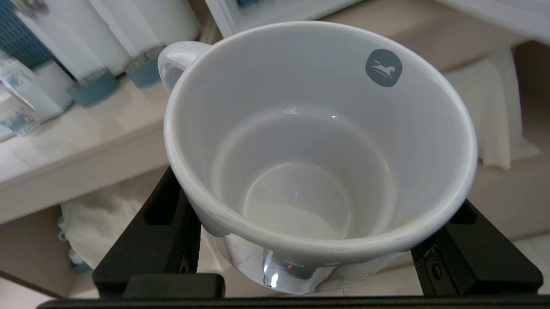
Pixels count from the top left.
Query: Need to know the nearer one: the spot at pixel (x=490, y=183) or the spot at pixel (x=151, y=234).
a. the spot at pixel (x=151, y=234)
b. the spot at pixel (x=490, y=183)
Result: a
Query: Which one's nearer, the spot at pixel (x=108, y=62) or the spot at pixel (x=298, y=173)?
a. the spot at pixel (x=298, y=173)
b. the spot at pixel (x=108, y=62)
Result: a
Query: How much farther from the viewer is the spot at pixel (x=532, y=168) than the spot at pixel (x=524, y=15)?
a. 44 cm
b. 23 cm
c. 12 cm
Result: a
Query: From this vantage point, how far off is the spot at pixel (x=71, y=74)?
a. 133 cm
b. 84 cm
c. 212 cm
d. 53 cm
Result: b
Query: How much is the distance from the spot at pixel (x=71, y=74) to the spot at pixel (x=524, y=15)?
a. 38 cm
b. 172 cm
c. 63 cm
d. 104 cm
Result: d
